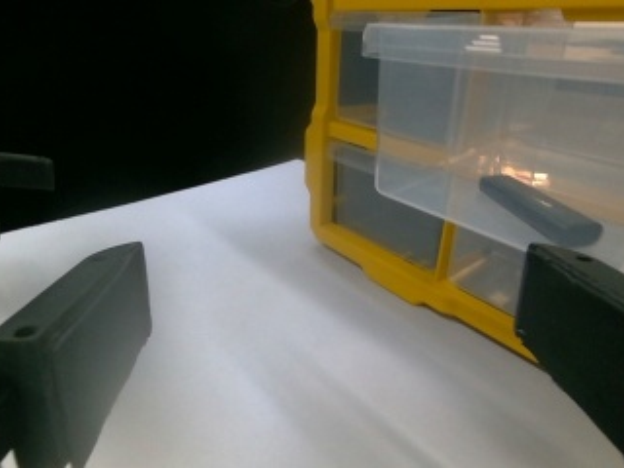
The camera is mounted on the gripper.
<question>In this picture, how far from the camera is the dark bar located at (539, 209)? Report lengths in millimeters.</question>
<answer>164 mm</answer>
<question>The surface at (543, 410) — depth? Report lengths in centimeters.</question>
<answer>24.4 cm</answer>
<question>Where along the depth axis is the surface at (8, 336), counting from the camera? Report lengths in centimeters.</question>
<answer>5.8 cm</answer>
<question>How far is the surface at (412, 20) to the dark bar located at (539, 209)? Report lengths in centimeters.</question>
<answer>16.1 cm</answer>
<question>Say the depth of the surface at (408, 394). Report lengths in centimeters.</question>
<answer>25.2 cm</answer>
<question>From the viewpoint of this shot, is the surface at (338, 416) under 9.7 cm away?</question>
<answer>No</answer>
